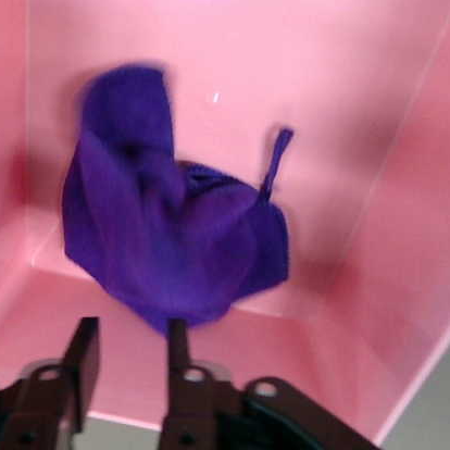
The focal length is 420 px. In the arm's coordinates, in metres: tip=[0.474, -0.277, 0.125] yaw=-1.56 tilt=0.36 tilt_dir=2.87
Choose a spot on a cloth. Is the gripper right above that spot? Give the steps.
Cloth: pixel (180, 240)
Going straight down, the gripper lands at: (152, 256)
Offset right in the picture ≈ 0.014 m
Offset up in the picture ≈ 0.005 m
Picture right, in the arm's axes = (cos(yaw), sin(yaw)) = (cos(-1.56), sin(-1.56)) = (0.011, -1.000)
Picture up, in the arm's axes = (-sin(yaw), cos(yaw)) = (1.000, 0.011)
Move = offset right × picture right + offset up × picture up = 0.014 × (0.011, -1.000) + 0.005 × (1.000, 0.011) = (0.005, -0.014) m
Goal = tip + move = (0.474, -0.277) + (0.005, -0.014) = (0.479, -0.291) m
Length of the move = √(0.005² + (-0.014)²) = 0.015 m
Lined up (within 0.02 m)? 0.015 < 0.02, so yes
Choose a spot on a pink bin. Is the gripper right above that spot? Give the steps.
Pink bin: pixel (362, 39)
Going straight down, the gripper lands at: (152, 256)
Offset right in the picture ≈ 0.106 m
Offset up in the picture ≈ 0.098 m
Picture right, in the arm's axes = (cos(yaw), sin(yaw)) = (cos(-1.56), sin(-1.56)) = (0.011, -1.000)
Picture up, in the arm's axes = (-sin(yaw), cos(yaw)) = (1.000, 0.011)
Move = offset right × picture right + offset up × picture up = 0.106 × (0.011, -1.000) + 0.098 × (1.000, 0.011) = (0.099, -0.105) m
Goal = tip + move = (0.474, -0.277) + (0.099, -0.105) = (0.573, -0.382) m
Length of the move = √(0.099² + (-0.105)²) = 0.144 m
Lined up (within 0.02 m)? 0.144 ≥ 0.02, so no
